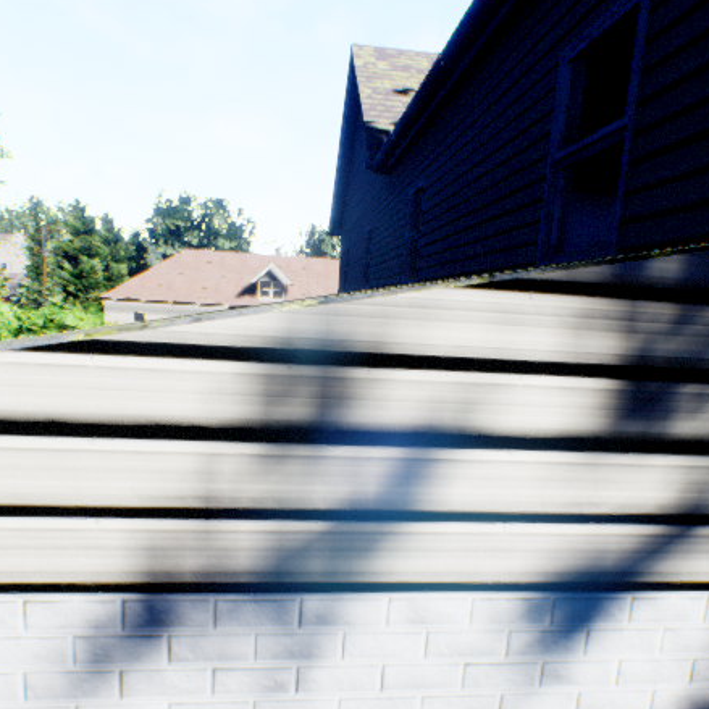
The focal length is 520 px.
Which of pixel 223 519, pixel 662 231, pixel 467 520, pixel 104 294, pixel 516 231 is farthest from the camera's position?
pixel 104 294

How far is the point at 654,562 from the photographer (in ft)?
3.78

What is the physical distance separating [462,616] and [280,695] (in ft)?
1.42

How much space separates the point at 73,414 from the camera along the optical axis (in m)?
0.96

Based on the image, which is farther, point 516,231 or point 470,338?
point 516,231

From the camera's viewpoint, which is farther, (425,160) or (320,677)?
(425,160)

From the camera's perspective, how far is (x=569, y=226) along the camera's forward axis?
11.5 metres

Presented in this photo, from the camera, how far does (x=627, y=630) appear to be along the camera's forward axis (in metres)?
1.16

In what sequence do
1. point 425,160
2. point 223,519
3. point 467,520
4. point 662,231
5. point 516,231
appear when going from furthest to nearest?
point 425,160
point 516,231
point 662,231
point 467,520
point 223,519

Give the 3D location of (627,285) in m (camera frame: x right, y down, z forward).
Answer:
(0.55, -0.14, 1.07)

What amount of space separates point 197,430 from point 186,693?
578 mm

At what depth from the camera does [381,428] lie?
1.04 metres

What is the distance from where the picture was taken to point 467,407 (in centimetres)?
106

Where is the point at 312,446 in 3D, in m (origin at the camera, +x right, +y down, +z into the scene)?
(-0.09, 0.19, 1.02)

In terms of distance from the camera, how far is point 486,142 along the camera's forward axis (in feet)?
18.4

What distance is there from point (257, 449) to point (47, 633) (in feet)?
1.87

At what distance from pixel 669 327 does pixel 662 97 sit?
2.53 metres

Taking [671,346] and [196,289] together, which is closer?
[671,346]

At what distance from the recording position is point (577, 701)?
1.17 metres

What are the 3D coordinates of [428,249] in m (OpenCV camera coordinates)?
(1.07, -1.50, 7.65)

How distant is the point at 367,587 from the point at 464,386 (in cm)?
47

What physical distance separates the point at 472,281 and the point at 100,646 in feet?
3.47

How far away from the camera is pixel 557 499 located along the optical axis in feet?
3.62
